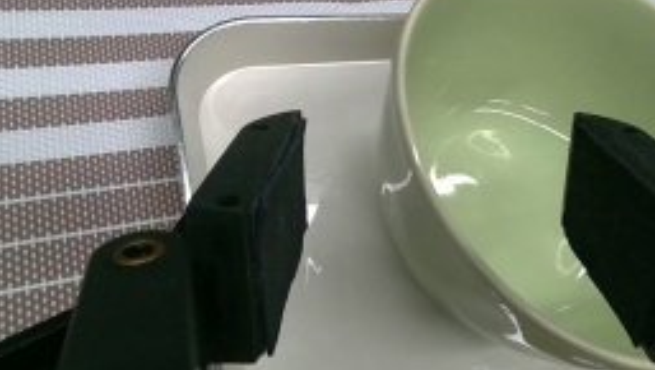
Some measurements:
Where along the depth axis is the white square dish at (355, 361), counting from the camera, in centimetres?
16

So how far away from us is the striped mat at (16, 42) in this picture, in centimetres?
19

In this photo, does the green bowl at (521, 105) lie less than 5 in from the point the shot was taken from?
no

